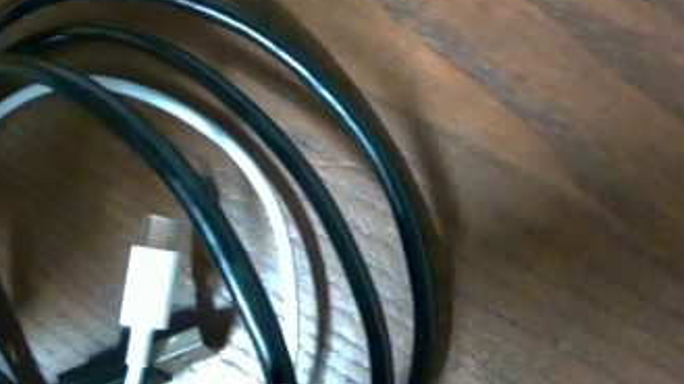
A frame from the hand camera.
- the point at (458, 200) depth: 14.0 cm
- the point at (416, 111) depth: 14.2 cm
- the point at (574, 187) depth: 13.7 cm
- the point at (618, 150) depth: 13.5 cm
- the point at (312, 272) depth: 14.5 cm
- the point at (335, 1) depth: 14.5 cm
